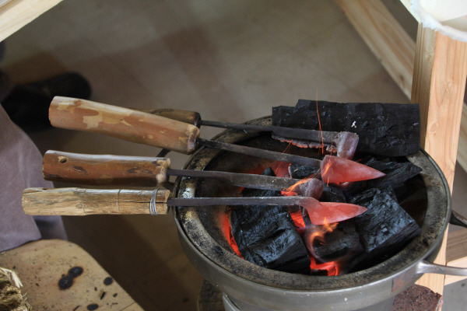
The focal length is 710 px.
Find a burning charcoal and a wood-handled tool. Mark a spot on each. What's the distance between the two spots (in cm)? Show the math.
Burning charcoal: at (359, 121), depth ≈ 74.2 cm
Wood-handled tool: at (163, 202), depth ≈ 67.5 cm
Gap in the image plane ≈ 21.5 cm
Depth gap = 74.2 - 67.5 = 6.7 cm
Total distance = sqrt(gap in the image plane^2 + depth gap^2) = sqrt(21.5^2 + 6.7^2) = 22.5 cm
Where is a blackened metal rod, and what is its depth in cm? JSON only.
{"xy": [260, 152], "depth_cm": 73.5}
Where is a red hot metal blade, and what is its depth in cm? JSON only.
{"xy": [345, 170], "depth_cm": 70.0}
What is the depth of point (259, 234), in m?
0.688
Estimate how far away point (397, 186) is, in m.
0.712
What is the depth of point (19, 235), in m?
0.881
